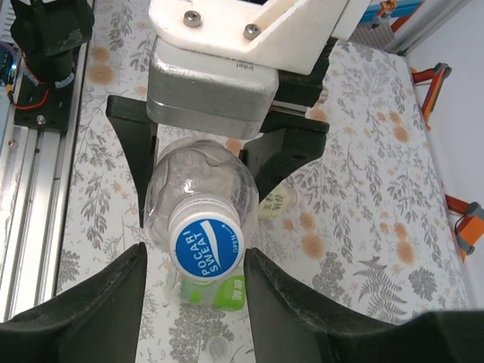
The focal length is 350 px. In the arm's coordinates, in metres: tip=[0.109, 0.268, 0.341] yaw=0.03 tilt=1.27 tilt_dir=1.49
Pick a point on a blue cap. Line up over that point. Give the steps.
Blue cap: pixel (206, 249)
Where the gripper would land: (194, 254)
Error right in the picture ~ -0.001 m
Error up in the picture ~ -0.002 m
Picture right, in the arm's axes = (cos(yaw), sin(yaw)) = (cos(0.03), sin(0.03)) = (1.000, 0.030)
Picture up, in the arm's axes = (-sin(yaw), cos(yaw)) = (-0.030, 1.000)
Move = error right * picture right + error up * picture up = -0.001 * (1.000, 0.030) + (-0.002) * (-0.030, 1.000) = (-0.001, -0.002) m
Target = tip + move = (0.109, 0.268) + (-0.001, -0.002) = (0.108, 0.266) m
Distance to move = sqrt((-0.001)**2 + (-0.002)**2) = 0.002 m
Lined up already (within 0.02 m)? 0.002 < 0.02, so yes
